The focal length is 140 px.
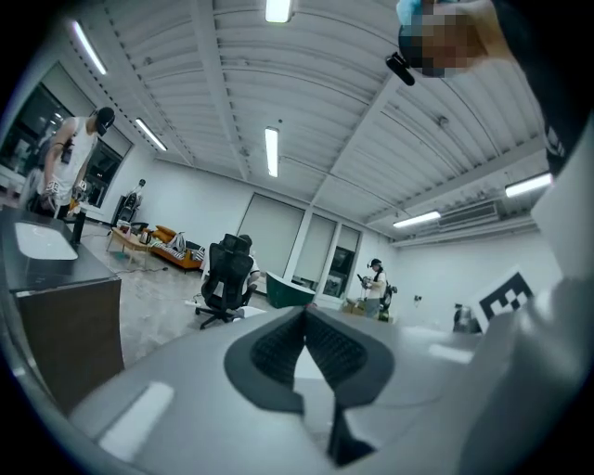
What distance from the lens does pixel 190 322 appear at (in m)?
1.194

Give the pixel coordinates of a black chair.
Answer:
(225,279)

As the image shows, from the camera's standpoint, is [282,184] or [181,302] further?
[282,184]

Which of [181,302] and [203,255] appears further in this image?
[203,255]

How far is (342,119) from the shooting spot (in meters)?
1.383

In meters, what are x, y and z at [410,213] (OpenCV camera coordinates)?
(2.474, -0.520, 2.604)

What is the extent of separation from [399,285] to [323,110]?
4.473 m

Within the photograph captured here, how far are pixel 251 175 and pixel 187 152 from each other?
1938 millimetres

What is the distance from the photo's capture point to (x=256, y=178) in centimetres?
343.5

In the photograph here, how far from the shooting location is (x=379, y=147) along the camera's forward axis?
5.209 ft

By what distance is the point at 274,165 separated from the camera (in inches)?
89.40

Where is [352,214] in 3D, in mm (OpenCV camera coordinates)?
(1487, -630, 3753)

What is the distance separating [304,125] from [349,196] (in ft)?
6.144

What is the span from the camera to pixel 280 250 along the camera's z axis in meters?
3.622

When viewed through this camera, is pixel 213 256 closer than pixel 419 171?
Yes

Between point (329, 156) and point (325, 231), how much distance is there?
2.165 meters

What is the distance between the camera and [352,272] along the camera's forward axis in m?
3.736

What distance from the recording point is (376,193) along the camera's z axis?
8.551 feet
